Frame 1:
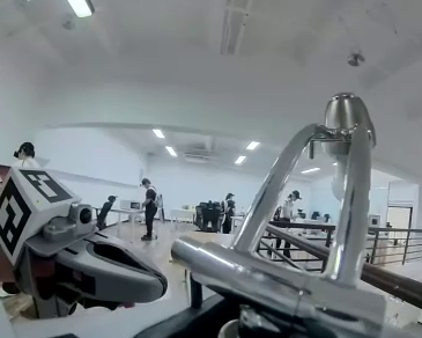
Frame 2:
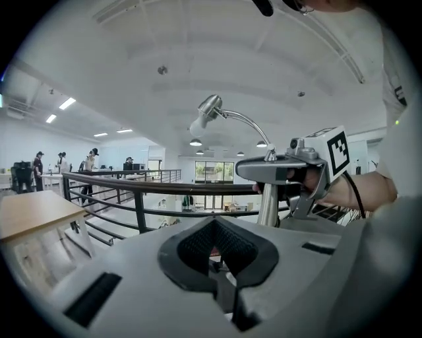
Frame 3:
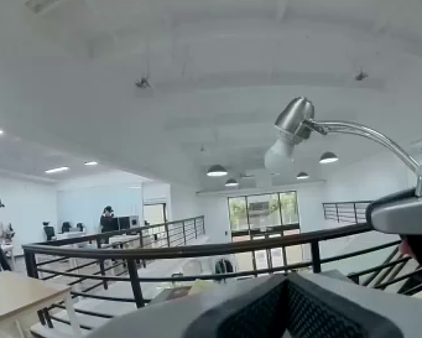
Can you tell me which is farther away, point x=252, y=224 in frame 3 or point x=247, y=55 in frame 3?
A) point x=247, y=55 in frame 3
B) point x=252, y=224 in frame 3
B) point x=252, y=224 in frame 3
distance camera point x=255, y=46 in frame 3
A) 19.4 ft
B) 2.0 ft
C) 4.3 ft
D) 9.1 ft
D) 9.1 ft
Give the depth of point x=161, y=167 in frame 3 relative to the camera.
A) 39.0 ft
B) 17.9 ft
B) 17.9 ft
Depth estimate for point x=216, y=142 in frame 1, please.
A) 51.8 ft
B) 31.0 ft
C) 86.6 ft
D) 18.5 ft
D) 18.5 ft
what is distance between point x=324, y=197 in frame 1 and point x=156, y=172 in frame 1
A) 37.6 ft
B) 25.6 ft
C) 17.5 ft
C) 17.5 ft
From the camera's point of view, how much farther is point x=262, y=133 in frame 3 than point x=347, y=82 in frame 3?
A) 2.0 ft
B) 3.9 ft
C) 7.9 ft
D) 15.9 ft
C) 7.9 ft
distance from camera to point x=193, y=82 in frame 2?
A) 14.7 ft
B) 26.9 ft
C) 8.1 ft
C) 8.1 ft
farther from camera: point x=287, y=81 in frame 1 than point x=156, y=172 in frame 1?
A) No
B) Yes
A) No
